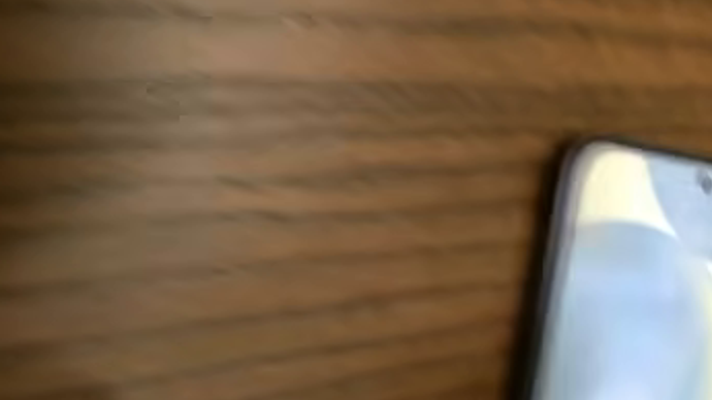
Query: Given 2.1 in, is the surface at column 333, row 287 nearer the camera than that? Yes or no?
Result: No
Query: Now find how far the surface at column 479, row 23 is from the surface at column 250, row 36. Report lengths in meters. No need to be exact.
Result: 0.04 m
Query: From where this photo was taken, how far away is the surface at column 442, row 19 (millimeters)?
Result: 111 mm
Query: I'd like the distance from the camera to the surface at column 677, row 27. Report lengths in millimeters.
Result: 133 mm
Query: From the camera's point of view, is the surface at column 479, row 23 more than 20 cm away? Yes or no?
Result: No
